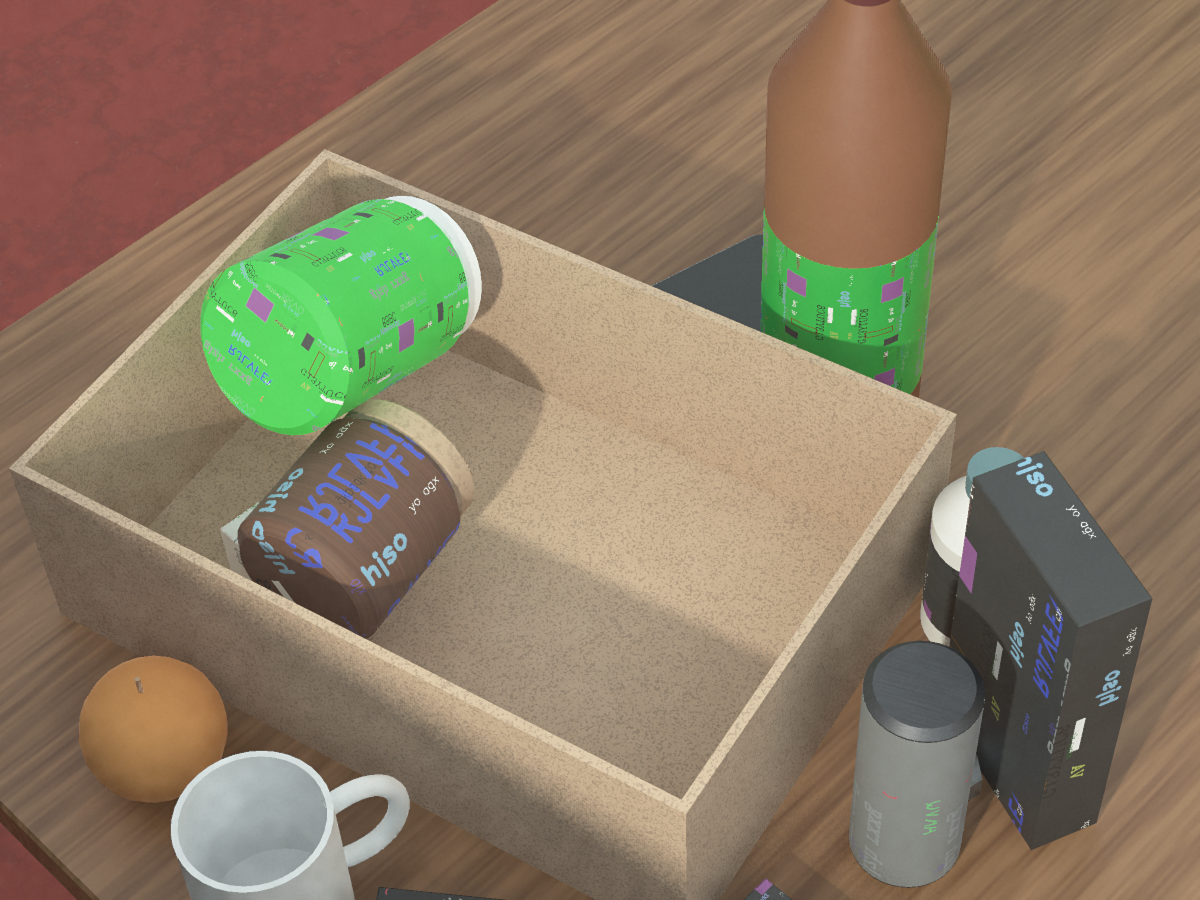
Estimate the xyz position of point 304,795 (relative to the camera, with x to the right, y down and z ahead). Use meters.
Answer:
(-0.136, 0.159, 1.076)

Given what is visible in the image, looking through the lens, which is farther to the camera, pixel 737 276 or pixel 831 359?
pixel 737 276

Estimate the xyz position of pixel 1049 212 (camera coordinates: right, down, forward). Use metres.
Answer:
(0.268, -0.141, 1.388)

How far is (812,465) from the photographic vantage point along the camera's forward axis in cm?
121.6

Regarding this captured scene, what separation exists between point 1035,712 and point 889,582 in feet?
0.408

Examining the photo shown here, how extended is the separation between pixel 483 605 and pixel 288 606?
16.4 centimetres

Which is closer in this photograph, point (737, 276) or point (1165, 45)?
point (737, 276)

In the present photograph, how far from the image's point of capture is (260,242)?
123.9cm

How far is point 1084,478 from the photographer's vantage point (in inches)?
49.51

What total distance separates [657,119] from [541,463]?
28.7 cm

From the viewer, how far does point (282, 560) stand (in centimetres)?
112.7

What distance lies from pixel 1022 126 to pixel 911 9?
128 millimetres

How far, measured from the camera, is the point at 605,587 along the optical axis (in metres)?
1.218

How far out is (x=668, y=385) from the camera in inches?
48.68

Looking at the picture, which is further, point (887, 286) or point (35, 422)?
point (35, 422)

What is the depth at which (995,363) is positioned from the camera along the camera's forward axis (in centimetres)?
131.3

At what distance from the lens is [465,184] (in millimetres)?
1421
